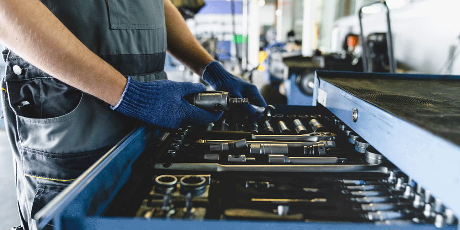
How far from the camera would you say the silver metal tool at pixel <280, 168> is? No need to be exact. 517 millimeters
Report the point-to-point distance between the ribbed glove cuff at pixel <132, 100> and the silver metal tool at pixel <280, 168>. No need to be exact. 264 millimeters
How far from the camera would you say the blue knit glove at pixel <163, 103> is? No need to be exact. 600 millimeters
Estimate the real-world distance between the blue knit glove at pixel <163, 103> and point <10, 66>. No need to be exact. 285 millimeters
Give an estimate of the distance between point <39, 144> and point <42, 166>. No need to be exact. 40 millimeters
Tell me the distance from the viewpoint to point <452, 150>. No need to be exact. 338 millimeters
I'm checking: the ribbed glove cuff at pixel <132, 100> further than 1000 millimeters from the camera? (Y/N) N
